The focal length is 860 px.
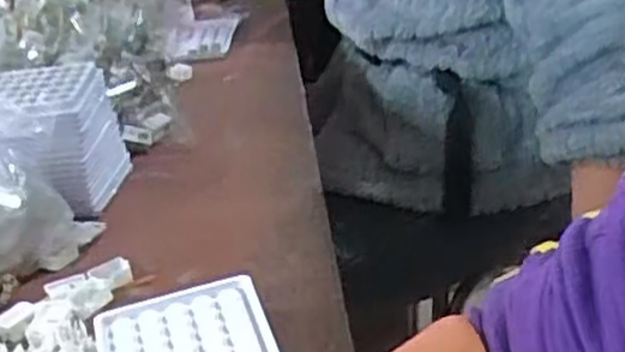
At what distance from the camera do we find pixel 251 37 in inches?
41.78

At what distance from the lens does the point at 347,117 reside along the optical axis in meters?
1.024

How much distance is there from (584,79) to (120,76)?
17.09 inches

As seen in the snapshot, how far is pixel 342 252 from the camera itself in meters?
1.014

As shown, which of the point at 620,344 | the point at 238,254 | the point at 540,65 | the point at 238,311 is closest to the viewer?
the point at 620,344

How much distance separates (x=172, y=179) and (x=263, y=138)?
0.327 ft

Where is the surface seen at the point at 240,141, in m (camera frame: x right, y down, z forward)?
(-0.064, -0.030, 0.768)

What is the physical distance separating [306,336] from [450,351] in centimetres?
16.3

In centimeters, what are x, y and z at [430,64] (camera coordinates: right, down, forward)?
(13.2, -12.5, 98.3)

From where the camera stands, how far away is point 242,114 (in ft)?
2.680

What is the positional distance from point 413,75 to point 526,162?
0.161 m

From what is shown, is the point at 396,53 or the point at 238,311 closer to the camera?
the point at 238,311

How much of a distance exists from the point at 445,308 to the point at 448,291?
0.031 meters

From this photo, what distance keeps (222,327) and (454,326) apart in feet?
0.536

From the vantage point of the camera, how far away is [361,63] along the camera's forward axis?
3.400 feet

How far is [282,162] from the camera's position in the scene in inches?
28.77

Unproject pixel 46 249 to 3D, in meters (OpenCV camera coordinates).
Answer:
(-0.185, 0.051, 0.599)

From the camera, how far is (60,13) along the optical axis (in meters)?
0.763

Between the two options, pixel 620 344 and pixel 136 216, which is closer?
pixel 620 344

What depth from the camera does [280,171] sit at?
2.357 ft

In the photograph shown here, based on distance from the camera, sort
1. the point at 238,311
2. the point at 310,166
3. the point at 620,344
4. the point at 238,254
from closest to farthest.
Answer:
the point at 620,344
the point at 238,311
the point at 238,254
the point at 310,166

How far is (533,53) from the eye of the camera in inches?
35.88

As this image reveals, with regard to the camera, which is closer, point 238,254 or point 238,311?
point 238,311
